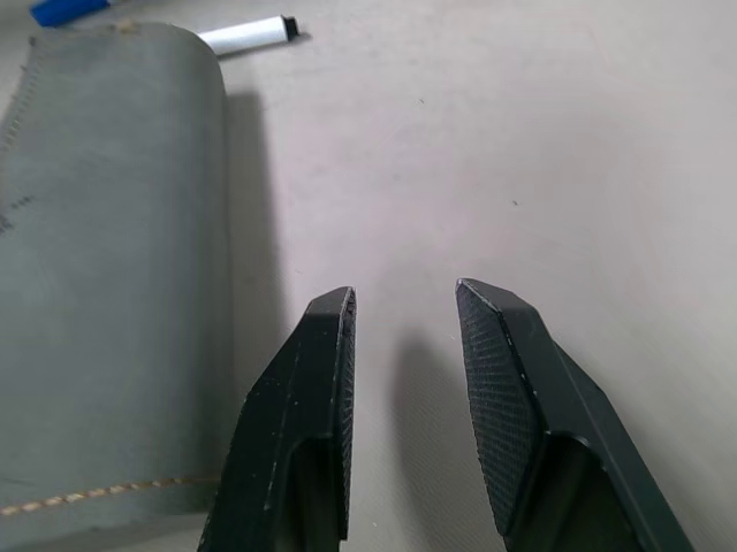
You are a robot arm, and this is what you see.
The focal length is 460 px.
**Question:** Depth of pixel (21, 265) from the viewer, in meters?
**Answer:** The distance between the lens and pixel (21, 265) is 0.099 m.

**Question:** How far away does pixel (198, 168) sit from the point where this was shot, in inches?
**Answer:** The z-distance from the camera to pixel (198, 168) is 4.9 in.

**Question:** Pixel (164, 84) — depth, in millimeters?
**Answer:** The estimated depth of pixel (164, 84) from the camera is 140 mm.

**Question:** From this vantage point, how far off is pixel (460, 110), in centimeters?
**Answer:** The distance between the lens and pixel (460, 110) is 16.9 cm.

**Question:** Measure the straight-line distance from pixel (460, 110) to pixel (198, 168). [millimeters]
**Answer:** A straight line from pixel (460, 110) to pixel (198, 168) would be 97 mm long.

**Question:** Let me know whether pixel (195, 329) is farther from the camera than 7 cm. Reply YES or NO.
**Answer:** YES

